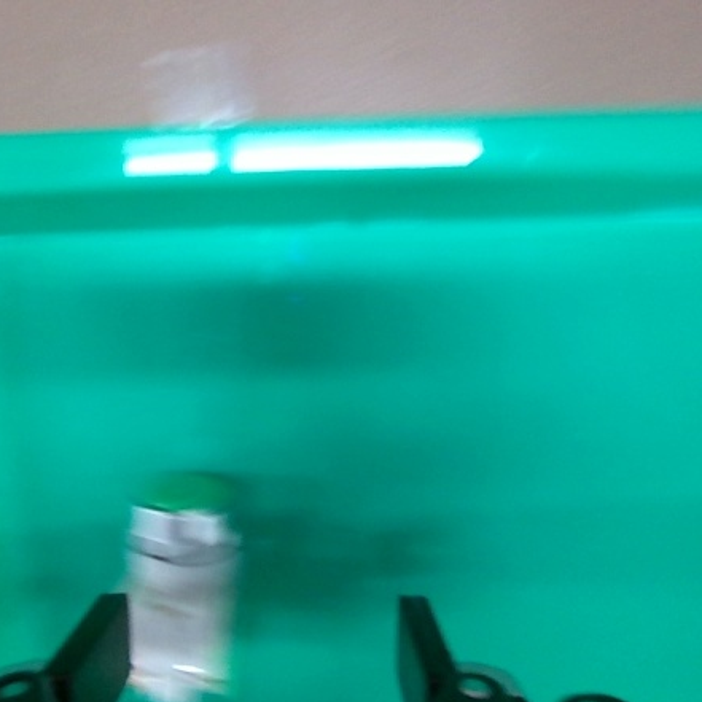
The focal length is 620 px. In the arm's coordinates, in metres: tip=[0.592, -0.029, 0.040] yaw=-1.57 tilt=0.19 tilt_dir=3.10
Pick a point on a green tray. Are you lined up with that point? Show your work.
Green tray: at (427, 174)
Where the gripper would land: (273, 533)
Gap right in the picture ~ 0.043 m
Gap up in the picture ~ 0.113 m
Picture right, in the arm's axes = (cos(yaw), sin(yaw)) = (cos(-1.57), sin(-1.57)) = (0.001, -1.000)
Picture up, in the arm's axes = (-sin(yaw), cos(yaw)) = (1.000, 0.001)
Move = gap right * picture right + gap up * picture up = 0.043 * (0.001, -1.000) + 0.113 * (1.000, 0.001) = (0.113, -0.043) m
Target = tip + move = (0.592, -0.029) + (0.113, -0.043) = (0.705, -0.072) m
Length of the move = sqrt(0.113**2 + (-0.043)**2) = 0.121 m
Lined up (within 0.02 m)? 0.121 >= 0.02, so no
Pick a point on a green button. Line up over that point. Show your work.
Green button: at (182, 597)
Where the gripper would land: (273, 533)
Gap right in the picture ~ -0.027 m
Gap up in the picture ~ -0.009 m
Picture right, in the arm's axes = (cos(yaw), sin(yaw)) = (cos(-1.57), sin(-1.57)) = (0.001, -1.000)
Picture up, in the arm's axes = (-sin(yaw), cos(yaw)) = (1.000, 0.001)
Move = gap right * picture right + gap up * picture up = -0.027 * (0.001, -1.000) + (-0.009) * (1.000, 0.001) = (-0.009, 0.027) m
Target = tip + move = (0.592, -0.029) + (-0.009, 0.027) = (0.583, -0.002) m
Length of the move = sqrt((-0.009)**2 + 0.027**2) = 0.028 m
Lined up already (within 0.02 m)? 0.028 >= 0.02, so no
